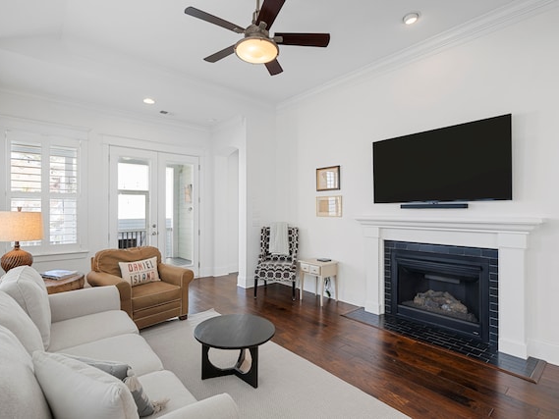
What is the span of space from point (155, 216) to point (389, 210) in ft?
12.6

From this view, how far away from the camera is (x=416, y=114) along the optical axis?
3.72 meters

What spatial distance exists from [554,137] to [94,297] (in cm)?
417

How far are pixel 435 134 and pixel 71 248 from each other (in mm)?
5078

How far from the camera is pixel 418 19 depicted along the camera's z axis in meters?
3.12

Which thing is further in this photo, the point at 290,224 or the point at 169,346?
the point at 290,224

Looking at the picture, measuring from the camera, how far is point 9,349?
1064 mm

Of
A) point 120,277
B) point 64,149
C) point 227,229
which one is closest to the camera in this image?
point 120,277

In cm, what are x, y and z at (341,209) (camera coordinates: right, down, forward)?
(87, 0, 449)

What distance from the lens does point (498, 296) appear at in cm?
300

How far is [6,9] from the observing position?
2.61m

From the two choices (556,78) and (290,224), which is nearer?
(556,78)

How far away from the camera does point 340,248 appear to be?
4504mm

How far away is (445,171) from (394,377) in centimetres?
212

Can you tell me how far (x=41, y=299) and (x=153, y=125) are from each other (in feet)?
13.1

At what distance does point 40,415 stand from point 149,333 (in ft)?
8.25

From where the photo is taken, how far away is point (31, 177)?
13.9 ft

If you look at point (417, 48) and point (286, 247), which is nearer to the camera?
point (417, 48)

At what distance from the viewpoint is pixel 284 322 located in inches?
145

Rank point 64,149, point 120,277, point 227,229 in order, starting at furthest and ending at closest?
point 227,229
point 64,149
point 120,277

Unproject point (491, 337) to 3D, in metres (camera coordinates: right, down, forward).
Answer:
(1.99, 1.20, 3.03)

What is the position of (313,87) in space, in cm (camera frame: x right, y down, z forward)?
(51, -184, 477)

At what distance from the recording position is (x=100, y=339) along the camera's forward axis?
2.15 metres
